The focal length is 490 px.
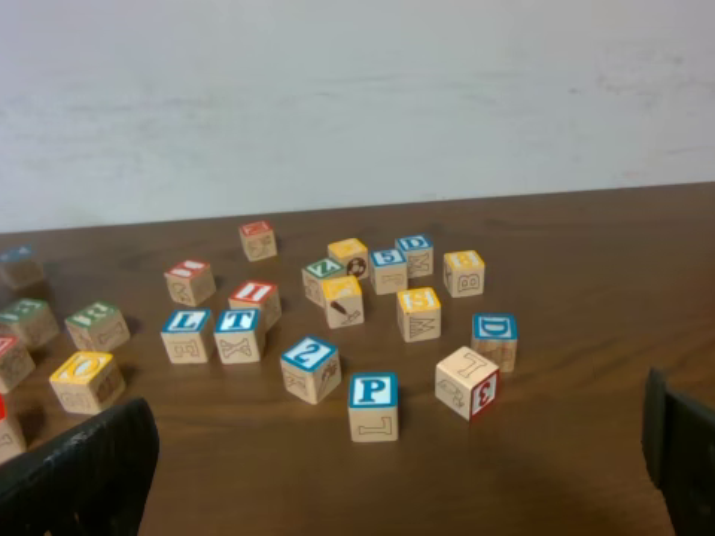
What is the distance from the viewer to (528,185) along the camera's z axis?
62.1cm

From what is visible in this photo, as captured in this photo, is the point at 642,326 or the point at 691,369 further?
the point at 642,326

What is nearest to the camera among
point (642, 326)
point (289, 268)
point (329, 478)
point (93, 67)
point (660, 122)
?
point (329, 478)

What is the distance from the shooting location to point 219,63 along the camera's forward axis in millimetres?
541

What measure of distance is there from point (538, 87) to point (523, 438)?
1.426ft

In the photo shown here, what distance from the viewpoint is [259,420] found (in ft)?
1.077

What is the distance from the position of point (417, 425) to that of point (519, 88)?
431 mm

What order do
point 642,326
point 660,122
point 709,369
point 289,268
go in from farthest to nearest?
point 660,122
point 289,268
point 642,326
point 709,369

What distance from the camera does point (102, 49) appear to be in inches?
20.95

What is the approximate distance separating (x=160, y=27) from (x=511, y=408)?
0.510 metres

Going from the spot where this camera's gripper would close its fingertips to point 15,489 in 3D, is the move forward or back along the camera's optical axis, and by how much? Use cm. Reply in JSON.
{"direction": "back", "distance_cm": 3.0}

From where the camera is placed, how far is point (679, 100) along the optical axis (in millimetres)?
572

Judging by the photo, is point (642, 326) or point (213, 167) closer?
point (642, 326)

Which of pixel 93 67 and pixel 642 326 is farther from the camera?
pixel 93 67

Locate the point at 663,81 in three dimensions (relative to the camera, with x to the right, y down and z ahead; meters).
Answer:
(0.376, -0.230, 0.560)

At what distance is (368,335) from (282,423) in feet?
0.340

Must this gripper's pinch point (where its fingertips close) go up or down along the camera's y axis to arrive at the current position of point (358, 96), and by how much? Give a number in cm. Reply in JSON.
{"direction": "up", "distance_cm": 23.4}

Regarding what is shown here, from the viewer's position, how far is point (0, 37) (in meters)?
0.526

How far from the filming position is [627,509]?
0.808 ft

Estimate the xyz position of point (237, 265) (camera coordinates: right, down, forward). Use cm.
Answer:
(-12.3, -0.2, 51.5)

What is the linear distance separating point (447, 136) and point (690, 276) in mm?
307

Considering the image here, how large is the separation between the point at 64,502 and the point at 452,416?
0.273 m

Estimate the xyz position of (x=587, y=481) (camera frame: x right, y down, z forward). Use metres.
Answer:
(0.131, 0.121, 0.263)

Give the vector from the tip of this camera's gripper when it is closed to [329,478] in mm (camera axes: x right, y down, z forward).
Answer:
(-23, 89, 189)

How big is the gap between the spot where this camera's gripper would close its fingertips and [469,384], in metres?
0.215

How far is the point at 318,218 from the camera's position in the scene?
603mm

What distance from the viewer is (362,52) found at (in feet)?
1.768
